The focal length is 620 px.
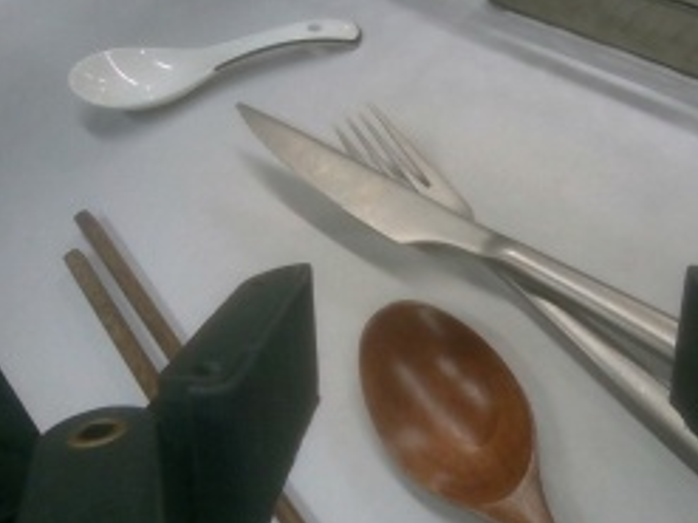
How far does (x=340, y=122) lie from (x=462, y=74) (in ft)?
0.184

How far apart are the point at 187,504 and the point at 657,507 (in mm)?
132

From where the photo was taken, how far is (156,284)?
0.818ft

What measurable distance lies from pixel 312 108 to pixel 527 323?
14.2 cm

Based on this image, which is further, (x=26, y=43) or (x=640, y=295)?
(x=26, y=43)

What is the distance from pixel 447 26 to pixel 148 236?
0.526ft

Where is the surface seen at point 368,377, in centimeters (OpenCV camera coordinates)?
(0.6, 3.4, 18.1)

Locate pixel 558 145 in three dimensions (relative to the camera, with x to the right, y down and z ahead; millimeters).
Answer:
(79, -44, 224)

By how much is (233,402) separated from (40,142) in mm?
295

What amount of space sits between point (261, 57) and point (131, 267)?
0.120 metres

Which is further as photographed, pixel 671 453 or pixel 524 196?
pixel 524 196

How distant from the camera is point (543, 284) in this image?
0.185 metres

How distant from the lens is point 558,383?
17.8 centimetres

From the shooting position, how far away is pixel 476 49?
0.266 meters

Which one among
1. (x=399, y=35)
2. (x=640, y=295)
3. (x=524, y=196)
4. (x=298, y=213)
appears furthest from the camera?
(x=399, y=35)

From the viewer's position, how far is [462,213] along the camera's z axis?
219 millimetres

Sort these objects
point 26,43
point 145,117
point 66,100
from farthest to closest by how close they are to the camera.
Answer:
point 26,43, point 66,100, point 145,117

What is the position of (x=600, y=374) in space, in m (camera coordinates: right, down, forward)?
(0.075, 0.034, 0.175)

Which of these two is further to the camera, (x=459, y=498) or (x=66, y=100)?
(x=66, y=100)

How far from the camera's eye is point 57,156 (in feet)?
1.019

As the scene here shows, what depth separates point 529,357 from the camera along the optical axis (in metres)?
0.185

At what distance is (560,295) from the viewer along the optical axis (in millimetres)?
183

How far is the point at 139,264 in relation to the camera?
0.258m
